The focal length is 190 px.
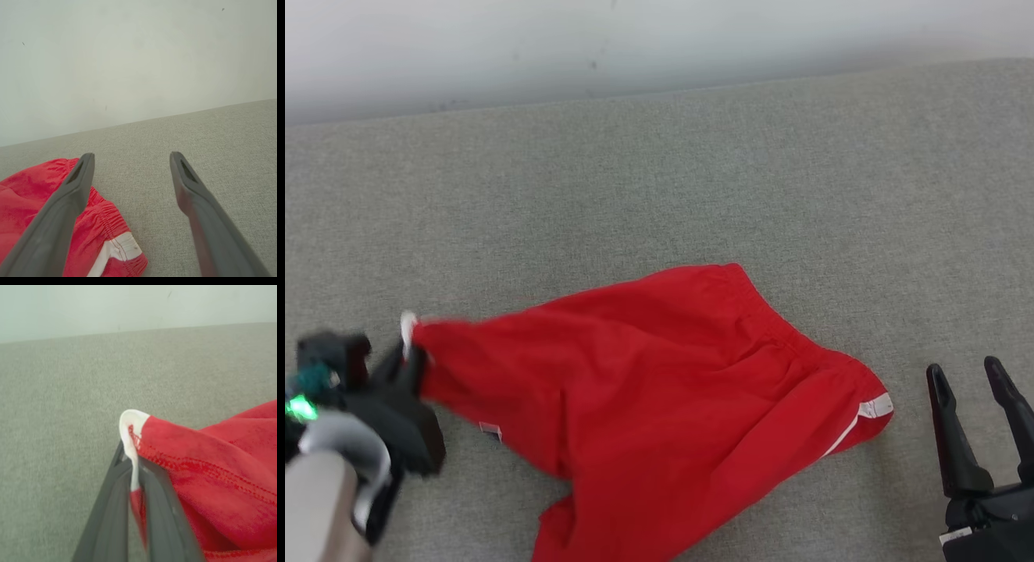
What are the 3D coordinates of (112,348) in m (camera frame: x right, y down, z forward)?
(-0.034, -0.100, 0.250)

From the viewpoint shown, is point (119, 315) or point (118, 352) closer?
point (118, 352)

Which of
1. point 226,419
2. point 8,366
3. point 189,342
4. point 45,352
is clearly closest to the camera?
point 226,419

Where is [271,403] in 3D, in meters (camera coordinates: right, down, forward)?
(0.124, -0.018, 0.178)

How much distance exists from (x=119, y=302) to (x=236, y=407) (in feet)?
1.20

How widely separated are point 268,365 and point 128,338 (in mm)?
190

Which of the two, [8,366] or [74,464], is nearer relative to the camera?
[74,464]

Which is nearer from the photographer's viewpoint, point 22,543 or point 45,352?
point 22,543

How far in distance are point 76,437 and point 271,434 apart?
15.2 cm

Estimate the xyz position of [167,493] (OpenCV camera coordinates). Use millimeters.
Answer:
(11, 26, 68)

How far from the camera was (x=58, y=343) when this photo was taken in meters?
0.26

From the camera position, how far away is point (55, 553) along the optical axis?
103 mm

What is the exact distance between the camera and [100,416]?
167 mm

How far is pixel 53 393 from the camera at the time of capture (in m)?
0.18

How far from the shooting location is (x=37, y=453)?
139 millimetres

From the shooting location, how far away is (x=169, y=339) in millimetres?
279

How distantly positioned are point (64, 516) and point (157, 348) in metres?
0.23

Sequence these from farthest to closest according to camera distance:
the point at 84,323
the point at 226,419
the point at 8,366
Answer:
the point at 84,323
the point at 8,366
the point at 226,419

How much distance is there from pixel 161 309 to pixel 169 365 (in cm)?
30.3

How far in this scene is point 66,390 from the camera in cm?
18.6

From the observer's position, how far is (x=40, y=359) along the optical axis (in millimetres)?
222

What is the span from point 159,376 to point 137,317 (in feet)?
1.02

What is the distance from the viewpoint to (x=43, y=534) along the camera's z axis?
10.8cm
